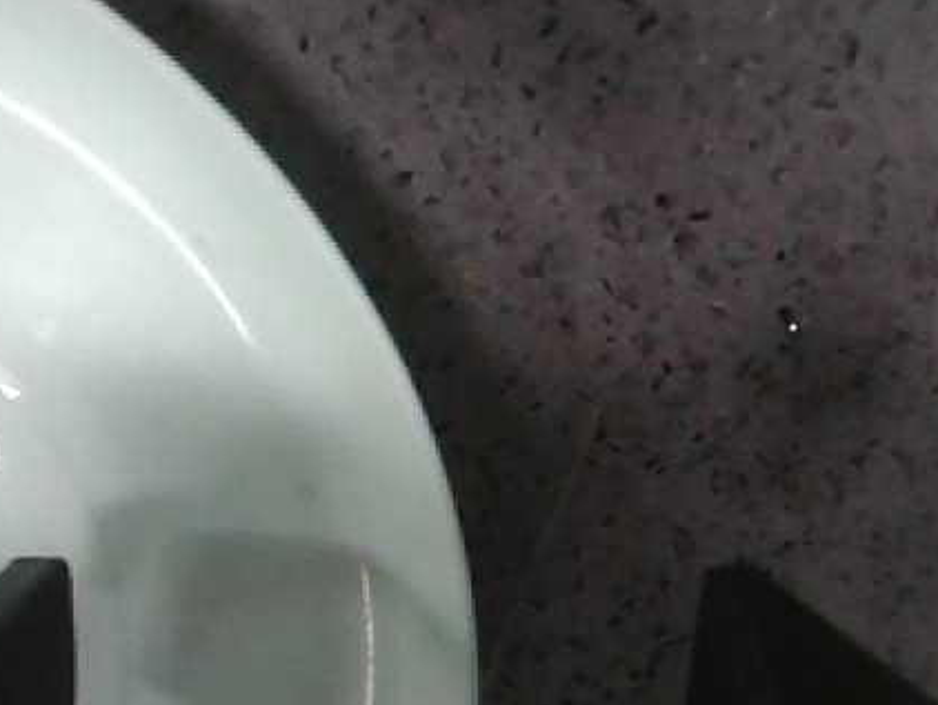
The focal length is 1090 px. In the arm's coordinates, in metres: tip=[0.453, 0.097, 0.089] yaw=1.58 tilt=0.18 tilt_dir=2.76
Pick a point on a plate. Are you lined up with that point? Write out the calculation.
Plate: pixel (10, 303)
Spot straight below the gripper: (377, 570)
Error right in the image ~ -0.046 m
Error up in the image ~ 0.031 m
Image right, in the arm's axes = (cos(yaw), sin(yaw)) = (cos(1.58), sin(1.58)) = (-0.009, 1.000)
Image up, in the arm's axes = (-sin(yaw), cos(yaw)) = (-1.000, -0.009)
Move = error right * image right + error up * image up = -0.046 * (-0.009, 1.000) + 0.031 * (-1.000, -0.009) = (-0.031, -0.046) m
Target = tip + move = (0.453, 0.097) + (-0.031, -0.046) = (0.422, 0.051) m
Distance to move = sqrt((-0.031)**2 + (-0.046)**2) = 0.055 m
Lined up (within 0.02 m)? 0.055 >= 0.02, so no
